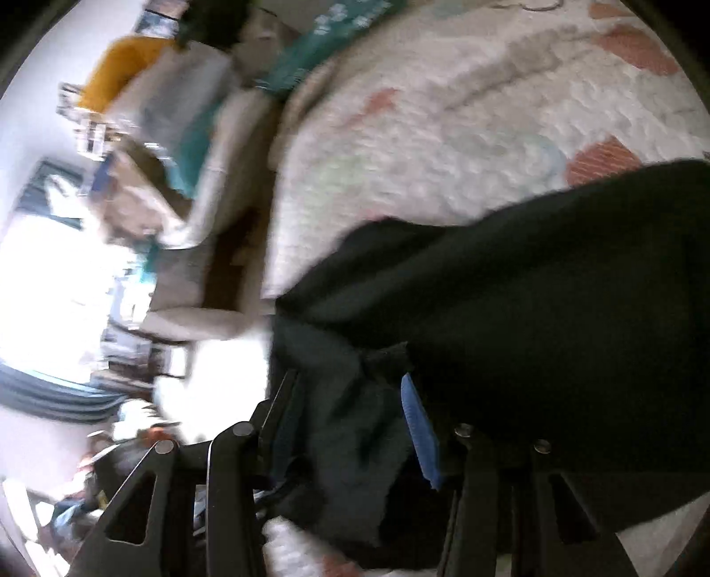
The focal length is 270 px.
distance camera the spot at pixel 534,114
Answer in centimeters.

12.8 cm.

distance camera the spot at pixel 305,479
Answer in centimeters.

16.3 cm.

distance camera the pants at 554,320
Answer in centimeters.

9.3 cm.

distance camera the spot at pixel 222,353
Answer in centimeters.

122.7 cm.

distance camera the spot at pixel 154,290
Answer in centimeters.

91.9 cm.

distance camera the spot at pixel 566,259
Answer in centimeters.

8.9 cm.

